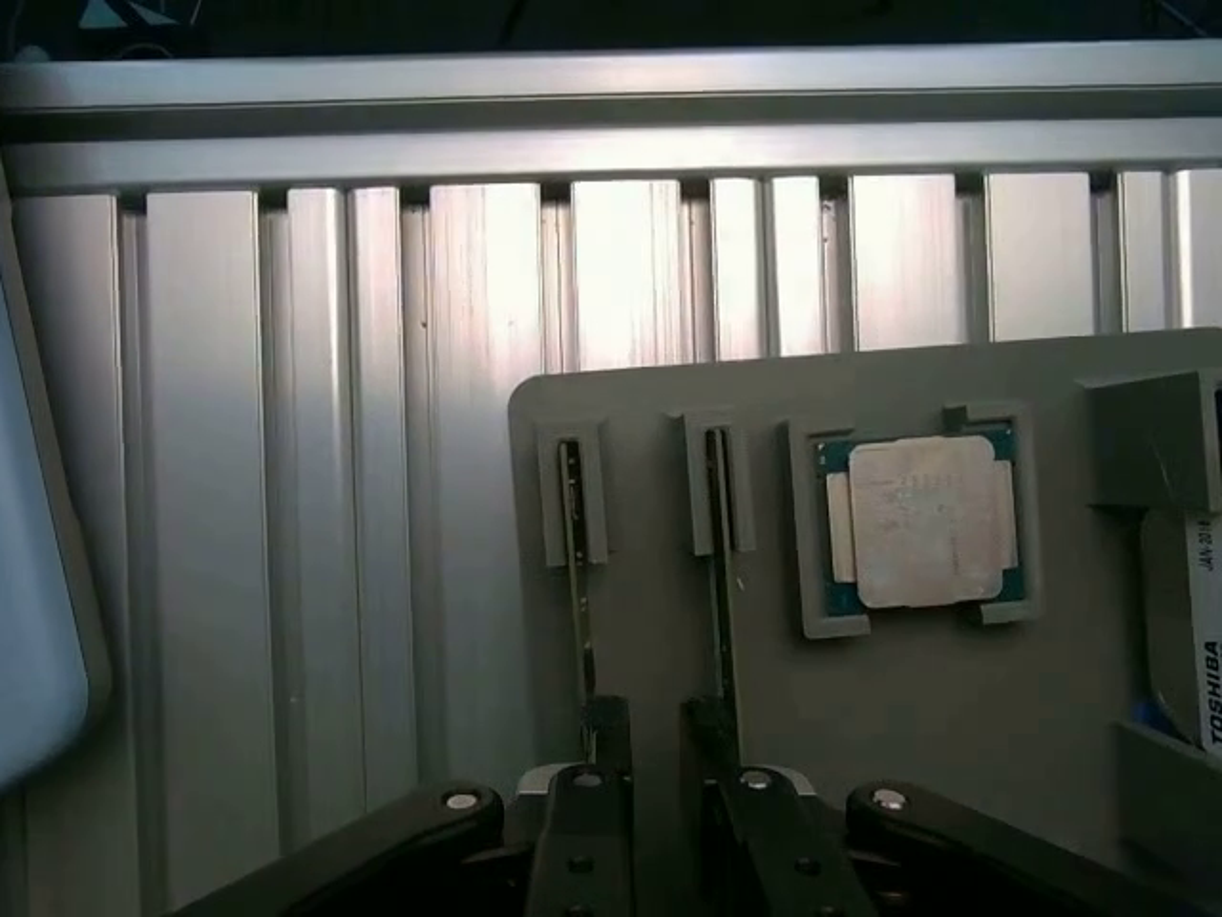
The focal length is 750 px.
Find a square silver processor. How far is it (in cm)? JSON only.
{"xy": [923, 507], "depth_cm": 19.3}
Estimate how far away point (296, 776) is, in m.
0.211
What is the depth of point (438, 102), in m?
0.215
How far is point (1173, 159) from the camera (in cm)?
21.9
